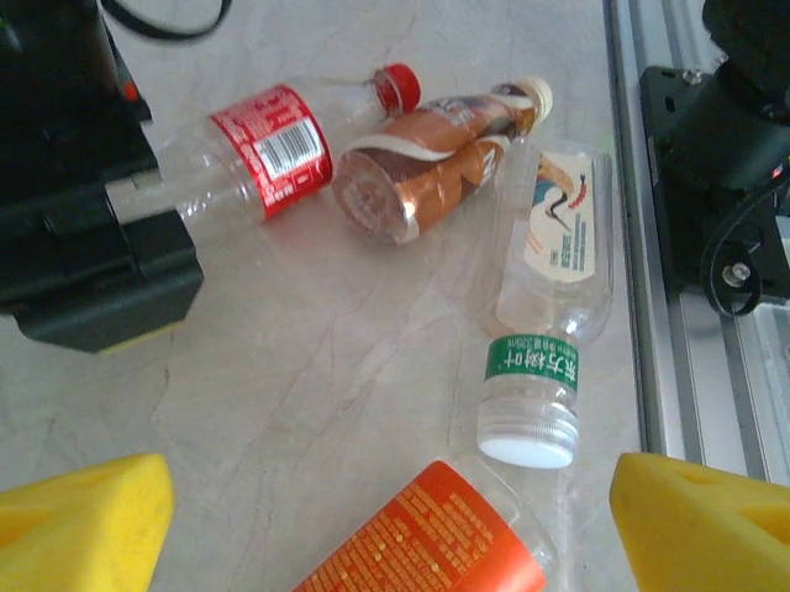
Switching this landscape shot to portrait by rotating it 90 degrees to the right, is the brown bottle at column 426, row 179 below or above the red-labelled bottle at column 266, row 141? Below
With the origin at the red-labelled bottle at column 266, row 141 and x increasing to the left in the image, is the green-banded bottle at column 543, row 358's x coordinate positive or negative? Negative
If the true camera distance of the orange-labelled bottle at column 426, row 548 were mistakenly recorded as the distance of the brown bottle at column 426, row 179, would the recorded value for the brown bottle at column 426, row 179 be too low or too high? Too low
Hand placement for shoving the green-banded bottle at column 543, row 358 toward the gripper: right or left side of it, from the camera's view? Right
